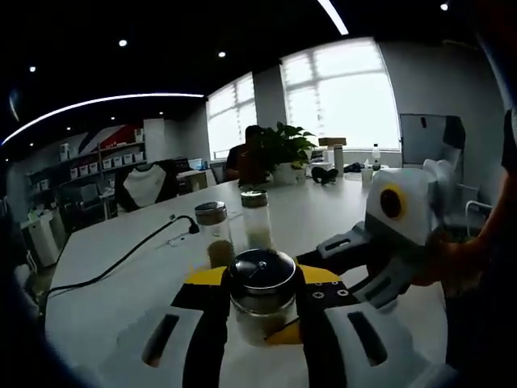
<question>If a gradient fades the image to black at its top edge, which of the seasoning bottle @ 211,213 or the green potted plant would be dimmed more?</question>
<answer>the green potted plant</answer>
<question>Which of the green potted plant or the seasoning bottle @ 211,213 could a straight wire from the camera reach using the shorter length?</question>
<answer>the seasoning bottle</answer>
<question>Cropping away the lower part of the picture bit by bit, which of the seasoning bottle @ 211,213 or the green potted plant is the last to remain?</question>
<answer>the green potted plant</answer>
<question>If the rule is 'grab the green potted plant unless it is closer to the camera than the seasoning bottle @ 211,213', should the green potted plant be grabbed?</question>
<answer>yes</answer>
